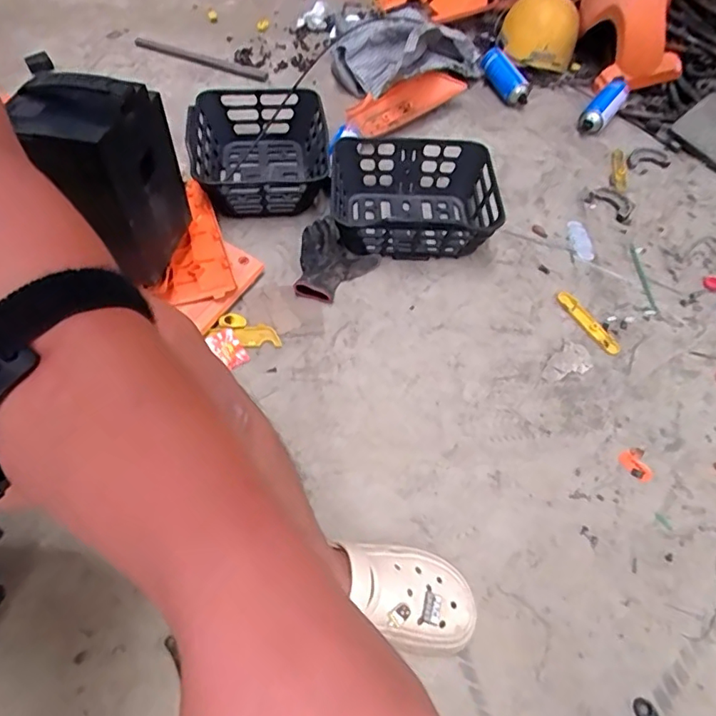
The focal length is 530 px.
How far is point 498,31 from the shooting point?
1328 mm

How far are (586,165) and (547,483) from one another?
2.519ft

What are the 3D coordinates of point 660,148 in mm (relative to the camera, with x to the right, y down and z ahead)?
(717, -496, 1249)

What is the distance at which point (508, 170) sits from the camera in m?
1.16

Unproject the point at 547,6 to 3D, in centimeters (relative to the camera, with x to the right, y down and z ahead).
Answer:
(42.6, -79.1, 118.6)

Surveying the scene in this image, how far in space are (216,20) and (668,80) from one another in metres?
1.17

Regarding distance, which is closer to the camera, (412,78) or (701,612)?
(701,612)

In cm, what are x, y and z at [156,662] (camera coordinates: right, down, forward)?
(-24.5, 37.1, 64.3)

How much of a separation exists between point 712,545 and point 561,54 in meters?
1.09

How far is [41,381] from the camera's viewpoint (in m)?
0.18

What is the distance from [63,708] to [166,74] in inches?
52.29

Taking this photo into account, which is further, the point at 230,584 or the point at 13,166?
the point at 13,166

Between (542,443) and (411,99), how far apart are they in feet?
2.79

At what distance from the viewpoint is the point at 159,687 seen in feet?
2.07

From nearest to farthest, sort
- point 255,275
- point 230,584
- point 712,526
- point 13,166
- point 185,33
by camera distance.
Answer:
1. point 230,584
2. point 13,166
3. point 712,526
4. point 255,275
5. point 185,33

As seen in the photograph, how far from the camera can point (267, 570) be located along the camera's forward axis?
0.15 m

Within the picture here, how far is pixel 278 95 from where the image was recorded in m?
1.11

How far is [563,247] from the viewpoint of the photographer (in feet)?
3.49

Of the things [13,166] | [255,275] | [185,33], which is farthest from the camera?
[185,33]

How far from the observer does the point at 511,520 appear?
30.09 inches

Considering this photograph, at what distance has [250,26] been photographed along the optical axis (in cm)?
139.3

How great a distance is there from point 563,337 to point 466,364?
0.605 ft
